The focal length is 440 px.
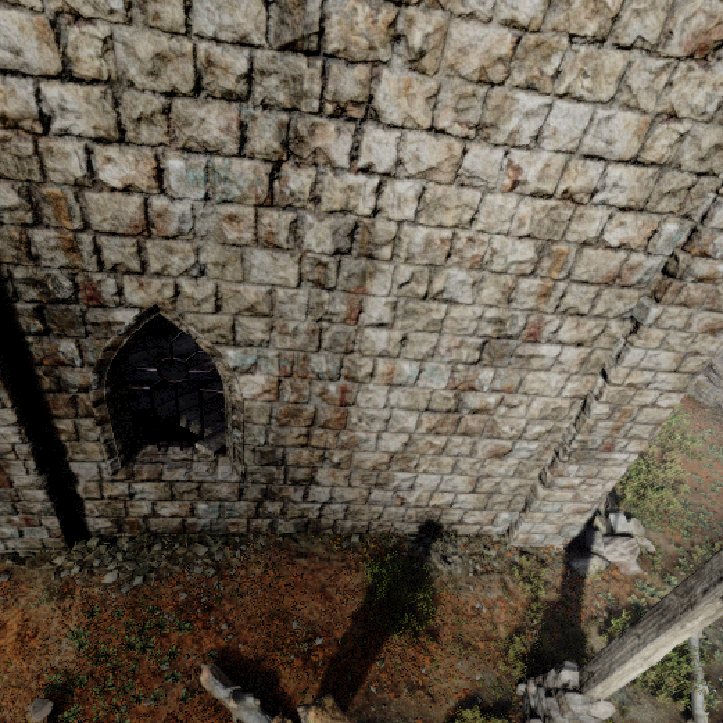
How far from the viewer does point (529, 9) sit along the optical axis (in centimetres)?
404

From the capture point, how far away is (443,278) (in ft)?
18.3

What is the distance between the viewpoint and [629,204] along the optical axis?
17.3 feet

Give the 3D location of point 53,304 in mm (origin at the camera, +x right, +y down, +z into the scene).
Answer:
(-3705, -678, 5203)

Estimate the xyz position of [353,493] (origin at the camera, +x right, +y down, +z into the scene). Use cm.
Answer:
(-16, 238, 796)

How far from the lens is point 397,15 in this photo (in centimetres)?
396

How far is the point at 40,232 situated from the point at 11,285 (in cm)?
82

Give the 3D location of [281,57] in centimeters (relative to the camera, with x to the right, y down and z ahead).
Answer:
(-74, -276, 404)

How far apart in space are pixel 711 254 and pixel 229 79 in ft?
18.7

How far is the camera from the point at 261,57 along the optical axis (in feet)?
13.2

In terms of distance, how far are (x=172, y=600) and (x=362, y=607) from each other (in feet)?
10.4

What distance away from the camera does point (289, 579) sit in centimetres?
774

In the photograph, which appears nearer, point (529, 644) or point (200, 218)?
point (200, 218)

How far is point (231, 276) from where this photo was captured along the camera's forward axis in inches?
208

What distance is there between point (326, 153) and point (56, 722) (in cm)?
791

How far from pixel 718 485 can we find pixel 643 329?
7.77m

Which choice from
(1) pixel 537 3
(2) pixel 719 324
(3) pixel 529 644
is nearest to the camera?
(1) pixel 537 3

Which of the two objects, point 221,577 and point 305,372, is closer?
point 305,372

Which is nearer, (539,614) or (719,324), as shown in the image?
(719,324)

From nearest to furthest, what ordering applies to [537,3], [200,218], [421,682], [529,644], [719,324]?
[537,3] < [200,218] < [719,324] < [421,682] < [529,644]

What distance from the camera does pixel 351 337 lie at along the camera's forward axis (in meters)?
5.98

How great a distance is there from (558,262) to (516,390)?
6.78 feet

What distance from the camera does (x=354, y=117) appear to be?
4.41 m
